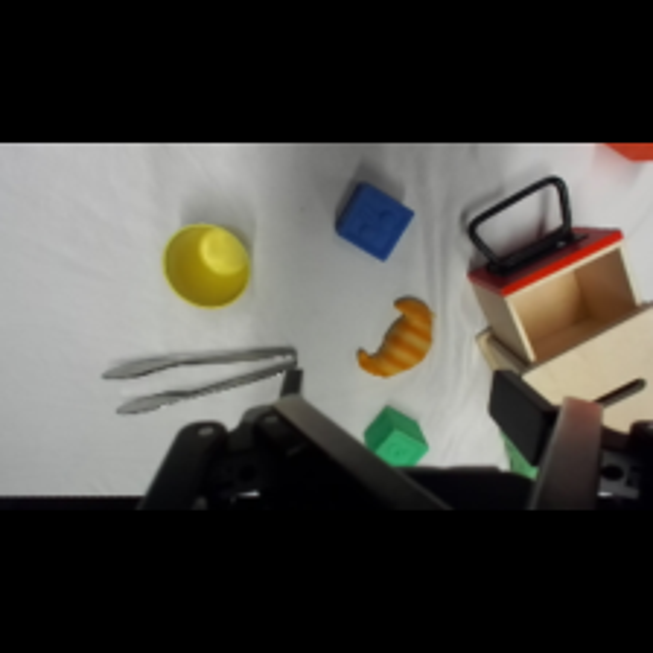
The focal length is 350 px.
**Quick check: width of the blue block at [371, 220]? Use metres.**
0.06

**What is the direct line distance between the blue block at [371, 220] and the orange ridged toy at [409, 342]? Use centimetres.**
16

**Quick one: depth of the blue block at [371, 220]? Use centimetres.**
35

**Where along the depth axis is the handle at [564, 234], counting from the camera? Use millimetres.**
368

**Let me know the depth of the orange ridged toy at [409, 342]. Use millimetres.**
429

